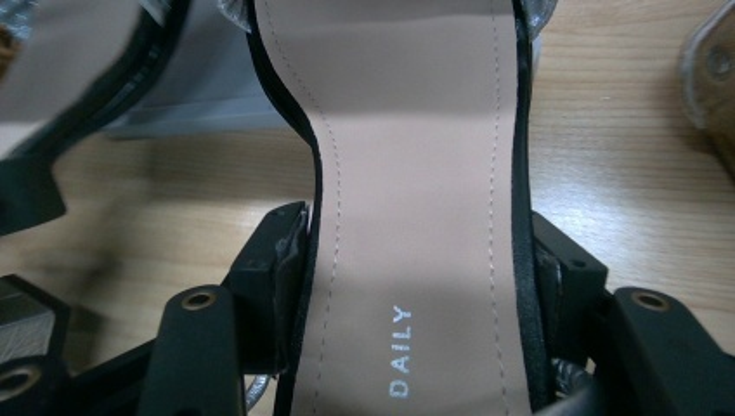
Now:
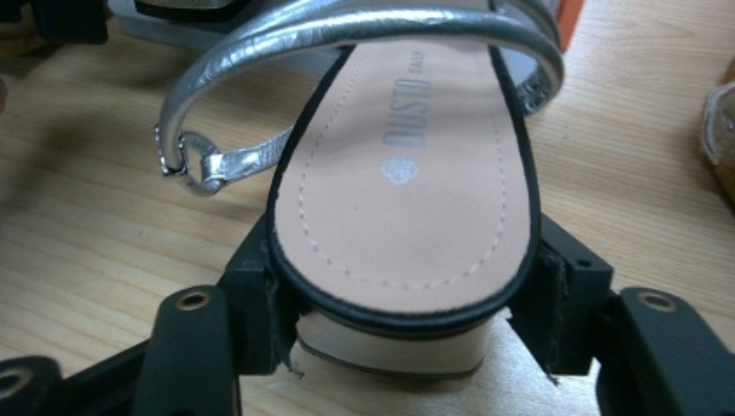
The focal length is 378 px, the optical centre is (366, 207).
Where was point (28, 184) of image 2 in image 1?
[84, 295]
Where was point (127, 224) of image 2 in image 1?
[162, 316]
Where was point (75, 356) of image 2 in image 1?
out of view
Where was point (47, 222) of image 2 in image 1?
[108, 326]
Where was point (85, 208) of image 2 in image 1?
[129, 308]
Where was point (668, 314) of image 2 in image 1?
on the gripper
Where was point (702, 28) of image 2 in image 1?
out of view
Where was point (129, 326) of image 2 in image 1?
hidden
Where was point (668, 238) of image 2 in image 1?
[651, 224]
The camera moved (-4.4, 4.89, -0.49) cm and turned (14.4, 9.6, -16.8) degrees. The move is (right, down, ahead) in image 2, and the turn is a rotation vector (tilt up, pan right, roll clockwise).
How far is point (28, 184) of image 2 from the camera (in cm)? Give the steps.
In image 1: (84, 295)
Lens distortion: small
Corrected for the turn = (84, 295) rotated by (-14.4, -9.6, 16.8) degrees = (-91, 305)
Parallax in y = 305 - 184 = 121 px
Pixels from centre = 305 - 207 = 98 px
Depth = (focal length * move down - pixels from centre * move ahead) / parallax = (378 * 4.89 - 98 * (-0.49)) / 121 = (1848.42 - (-48.02)) / 121 = 1896.44 / 121 = 15.7 cm
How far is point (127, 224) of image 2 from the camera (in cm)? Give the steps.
In image 1: (162, 316)
Lens distortion: small
Corrected for the turn = (162, 316) rotated by (-14.4, -9.6, 16.8) degrees = (0, 357)
Parallax in y = 357 - 224 = 133 px
Pixels from centre = 357 - 207 = 150 px
Depth = (focal length * move down - pixels from centre * move ahead) / parallax = (378 * 4.89 - 150 * (-0.49)) / 133 = (1848.42 - (-73.5)) / 133 = 1921.92 / 133 = 14.5 cm
